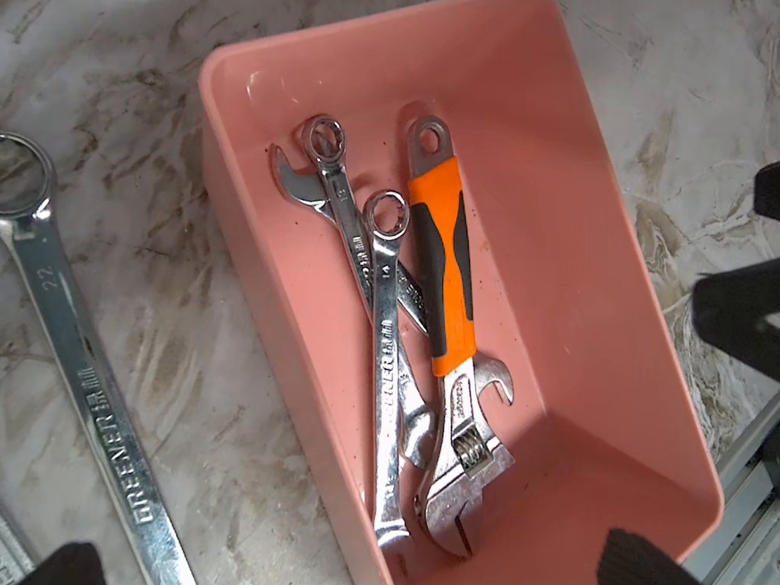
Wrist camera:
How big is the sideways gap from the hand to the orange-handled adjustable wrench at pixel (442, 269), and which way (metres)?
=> Around 0.043 m right.
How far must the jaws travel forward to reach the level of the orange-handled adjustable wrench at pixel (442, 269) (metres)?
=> Still 0.163 m.
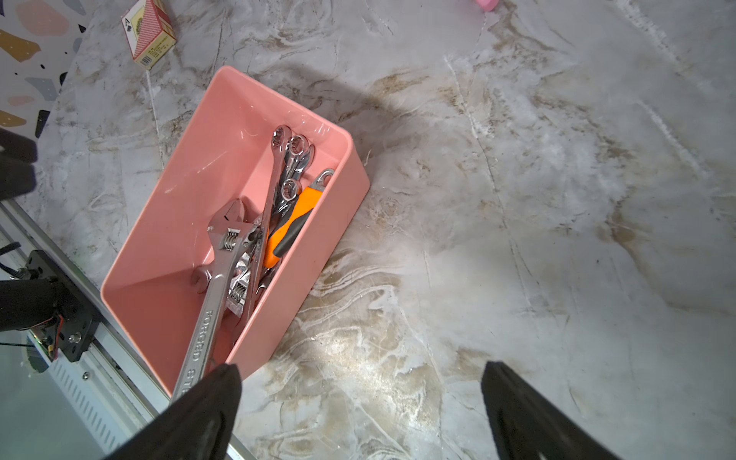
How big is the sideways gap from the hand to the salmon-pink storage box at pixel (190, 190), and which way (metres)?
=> Around 0.175 m left.
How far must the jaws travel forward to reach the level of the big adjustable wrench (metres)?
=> Still 0.123 m.
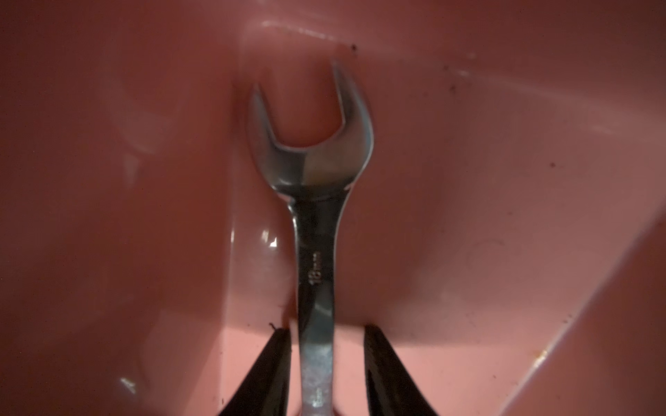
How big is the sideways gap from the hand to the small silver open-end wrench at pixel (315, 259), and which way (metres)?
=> Around 0.005 m left.
